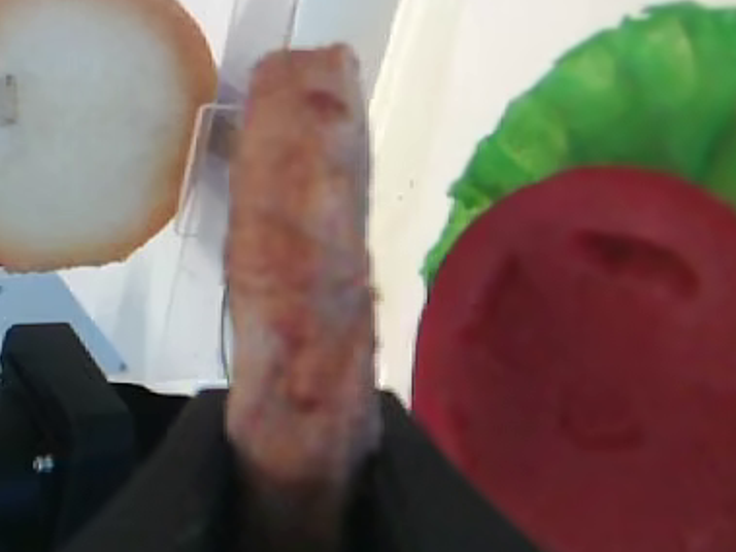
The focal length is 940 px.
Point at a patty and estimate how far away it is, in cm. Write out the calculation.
Position in the image: (300, 267)
Edge pixels: (228, 398), (377, 398)
Size in the image = 377 − 228 = 149 px
Physical size ≈ 1.6 cm
Distance = focal length × physical size / size in the image = 940 × 1.6 / 149 = 10.1 cm
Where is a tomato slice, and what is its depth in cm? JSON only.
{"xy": [637, 405], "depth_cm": 14.9}
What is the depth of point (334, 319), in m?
0.095
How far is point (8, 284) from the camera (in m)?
0.983
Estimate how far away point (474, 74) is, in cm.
21.6
